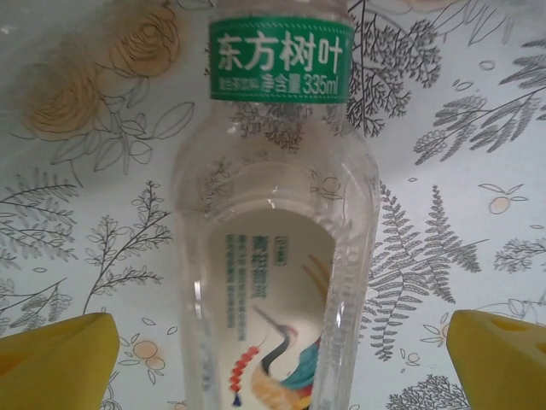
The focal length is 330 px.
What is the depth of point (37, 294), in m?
0.16
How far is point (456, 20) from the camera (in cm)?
11.6
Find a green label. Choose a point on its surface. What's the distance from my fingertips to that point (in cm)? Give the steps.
Where the fingertips would meet: pixel (282, 327), depth: about 9.4 cm
Green label: pixel (266, 59), depth: about 8.1 cm
Ahead = object depth - fingertip depth = 8.1 - 9.4 = -1.3 cm
Right of the fingertips: about -0.4 cm
Down from the fingertips: about -7.0 cm
Total distance = sqrt(ahead^2 + right^2 + down^2) = sqrt((-1.3)^2 + (-0.4)^2 + (-7.0)^2) = 7.1 cm
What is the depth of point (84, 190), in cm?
13.9
